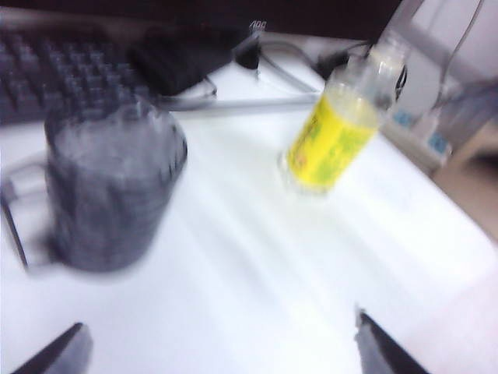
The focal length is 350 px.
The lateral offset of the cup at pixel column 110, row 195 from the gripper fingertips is 7 centimetres to the left.
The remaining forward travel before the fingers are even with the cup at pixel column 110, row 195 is 9 centimetres.
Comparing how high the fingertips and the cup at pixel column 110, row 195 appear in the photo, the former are lower.
